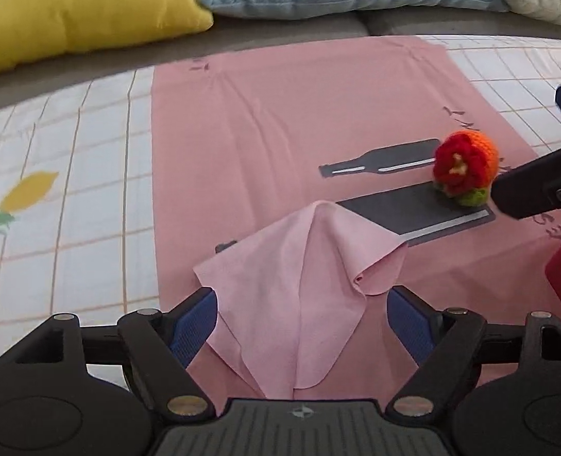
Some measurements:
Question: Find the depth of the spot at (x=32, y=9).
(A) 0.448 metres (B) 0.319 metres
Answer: B

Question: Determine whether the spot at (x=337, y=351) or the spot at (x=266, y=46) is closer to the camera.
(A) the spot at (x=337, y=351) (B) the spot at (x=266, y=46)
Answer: A

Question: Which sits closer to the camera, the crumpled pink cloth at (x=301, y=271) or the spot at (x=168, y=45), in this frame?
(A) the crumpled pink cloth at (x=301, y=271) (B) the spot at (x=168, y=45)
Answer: A

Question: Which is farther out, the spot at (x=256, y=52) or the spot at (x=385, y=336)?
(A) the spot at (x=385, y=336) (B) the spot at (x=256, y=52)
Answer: B

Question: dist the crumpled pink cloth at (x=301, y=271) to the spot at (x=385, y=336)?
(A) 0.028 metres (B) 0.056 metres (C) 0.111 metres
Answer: B

